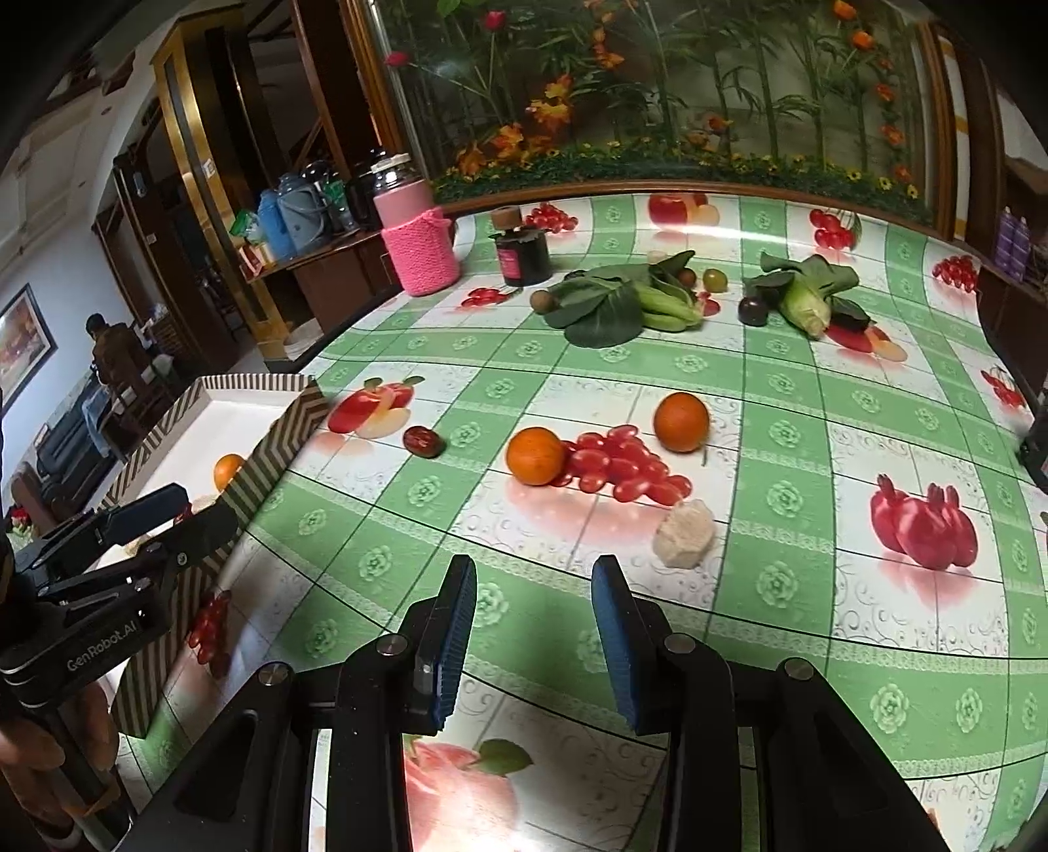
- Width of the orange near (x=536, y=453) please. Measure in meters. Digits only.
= 0.030
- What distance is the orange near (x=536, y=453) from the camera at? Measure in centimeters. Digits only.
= 20.2
